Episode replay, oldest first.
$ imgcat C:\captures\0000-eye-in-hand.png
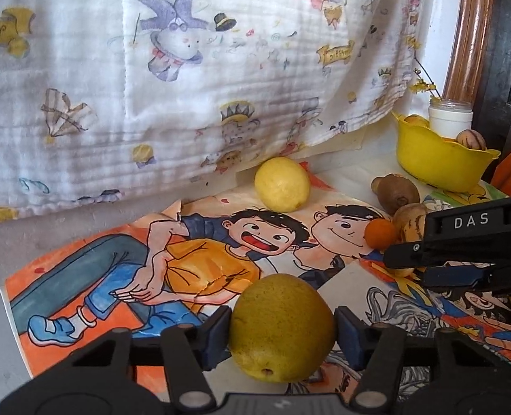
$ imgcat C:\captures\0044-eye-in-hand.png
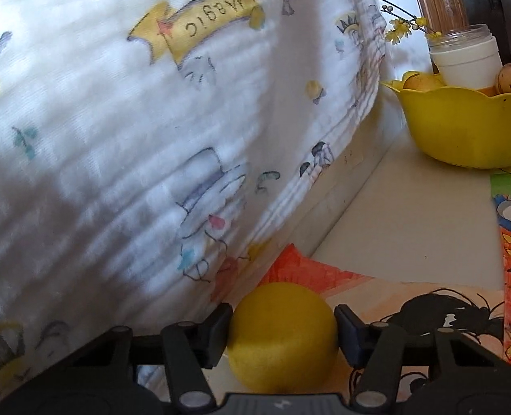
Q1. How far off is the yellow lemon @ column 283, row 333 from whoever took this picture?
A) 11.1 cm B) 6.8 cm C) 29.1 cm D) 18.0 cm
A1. A) 11.1 cm

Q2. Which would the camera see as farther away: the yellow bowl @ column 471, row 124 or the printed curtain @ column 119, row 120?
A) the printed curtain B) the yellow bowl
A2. B) the yellow bowl

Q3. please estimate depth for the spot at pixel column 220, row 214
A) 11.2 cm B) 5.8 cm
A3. A) 11.2 cm

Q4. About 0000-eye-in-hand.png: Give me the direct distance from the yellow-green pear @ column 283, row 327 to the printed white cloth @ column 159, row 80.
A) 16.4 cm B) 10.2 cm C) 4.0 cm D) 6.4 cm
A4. A) 16.4 cm

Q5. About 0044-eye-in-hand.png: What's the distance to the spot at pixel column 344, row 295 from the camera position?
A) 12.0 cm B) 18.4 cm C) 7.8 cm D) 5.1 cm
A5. B) 18.4 cm

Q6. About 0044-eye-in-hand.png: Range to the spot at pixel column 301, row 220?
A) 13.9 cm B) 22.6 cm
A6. B) 22.6 cm

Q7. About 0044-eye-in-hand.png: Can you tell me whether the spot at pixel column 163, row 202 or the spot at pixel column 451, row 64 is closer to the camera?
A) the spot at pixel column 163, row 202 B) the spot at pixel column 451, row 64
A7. A) the spot at pixel column 163, row 202

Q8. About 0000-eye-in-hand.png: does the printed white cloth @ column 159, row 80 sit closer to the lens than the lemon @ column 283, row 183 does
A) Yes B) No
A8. A) Yes

